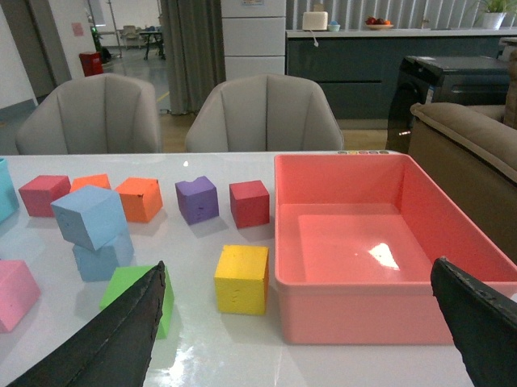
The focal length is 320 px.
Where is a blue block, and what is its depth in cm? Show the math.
Position in the image: (90, 218)
Opposite edges: (78, 189), (104, 244)
Size in pixels = sqrt((104 - 78)^2 + (244 - 189)^2) = 61 px
Physical size ≈ 8.4 cm
Distance = focal length * physical size / size in pixels = 320 * 8.4 / 61 = 44.1 cm
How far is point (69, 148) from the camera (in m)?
1.05
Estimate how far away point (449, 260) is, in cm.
43.0
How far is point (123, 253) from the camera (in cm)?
47.5
